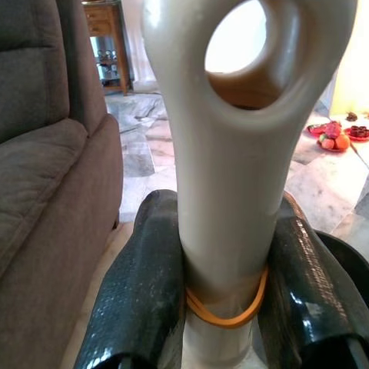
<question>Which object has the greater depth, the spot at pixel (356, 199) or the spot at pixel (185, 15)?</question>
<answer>the spot at pixel (356, 199)</answer>
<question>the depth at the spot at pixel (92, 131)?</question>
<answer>0.927 m</answer>
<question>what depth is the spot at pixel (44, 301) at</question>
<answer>0.607 m</answer>
